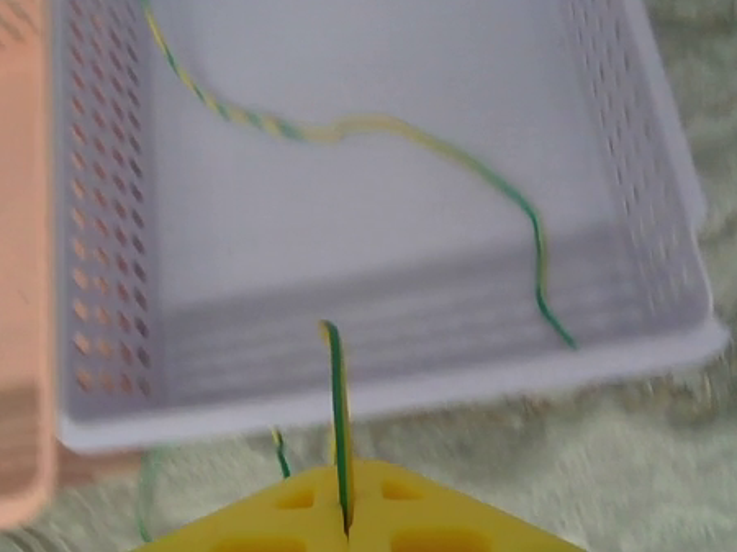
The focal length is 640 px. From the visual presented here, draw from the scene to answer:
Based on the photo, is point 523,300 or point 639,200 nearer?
point 639,200

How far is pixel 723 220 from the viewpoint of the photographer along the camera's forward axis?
0.30 meters

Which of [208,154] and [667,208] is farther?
[208,154]

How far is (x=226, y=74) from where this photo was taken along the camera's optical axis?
0.36 meters

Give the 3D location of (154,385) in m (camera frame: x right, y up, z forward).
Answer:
(-0.108, -0.055, 0.320)

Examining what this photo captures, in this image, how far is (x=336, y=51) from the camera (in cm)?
35.3

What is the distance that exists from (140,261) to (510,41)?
22.5 cm

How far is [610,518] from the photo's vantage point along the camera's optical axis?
27.9 cm

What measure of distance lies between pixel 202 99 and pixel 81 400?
183 mm

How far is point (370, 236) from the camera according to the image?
32.5 cm

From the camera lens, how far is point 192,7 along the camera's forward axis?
14.86 inches

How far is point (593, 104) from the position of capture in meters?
0.31

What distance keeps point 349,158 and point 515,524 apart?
28.0 cm

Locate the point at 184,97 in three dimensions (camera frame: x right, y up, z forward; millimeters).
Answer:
(-108, 104, 365)

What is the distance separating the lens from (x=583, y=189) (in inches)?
12.17

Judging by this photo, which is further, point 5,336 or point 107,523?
point 5,336

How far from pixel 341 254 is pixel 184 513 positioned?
0.492ft
